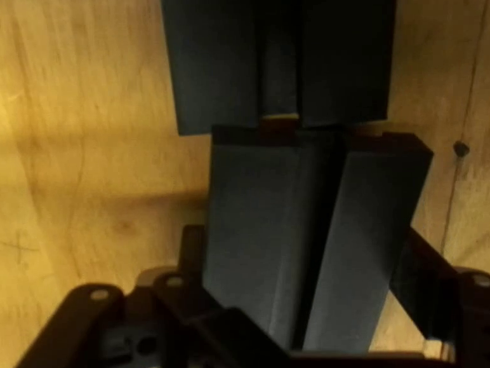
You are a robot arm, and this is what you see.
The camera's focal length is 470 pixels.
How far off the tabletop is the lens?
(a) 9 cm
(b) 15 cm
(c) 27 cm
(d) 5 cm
(b)
